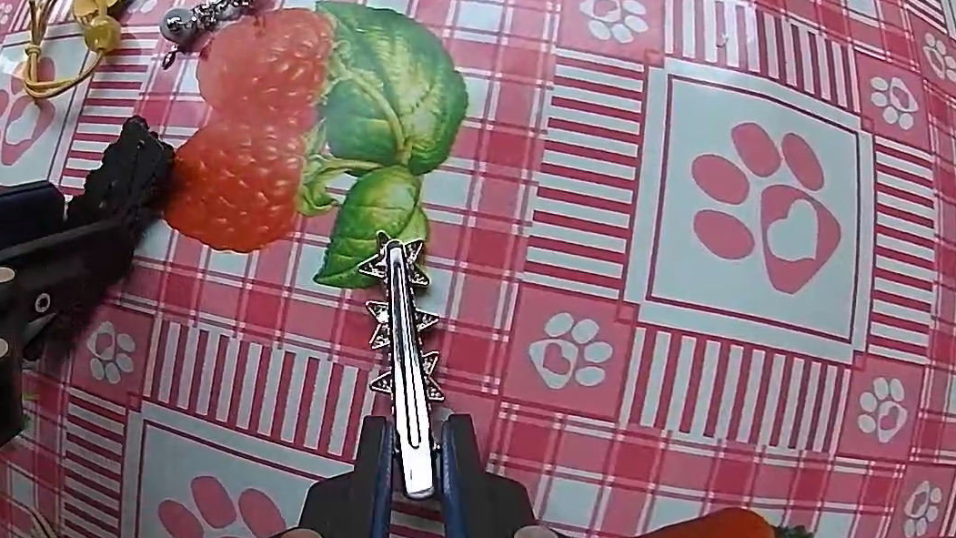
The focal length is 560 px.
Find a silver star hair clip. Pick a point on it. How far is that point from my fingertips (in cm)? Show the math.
Where the fingertips would meet: at (416, 448), depth ≈ 12.9 cm
Silver star hair clip: at (404, 323), depth ≈ 13.2 cm
Ahead = object depth − fingertip depth = 13.2 − 12.9 = 0.3 cm
Right of the fingertips ≈ -0.3 cm
Down from the fingertips ≈ -3.0 cm
Distance = √(ahead² + right² + down²) = √(0.3² + (-0.3)² + (-3.0)²) = 3.0 cm
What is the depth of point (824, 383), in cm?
12.0
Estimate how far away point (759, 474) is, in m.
0.120
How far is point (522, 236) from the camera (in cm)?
13.8
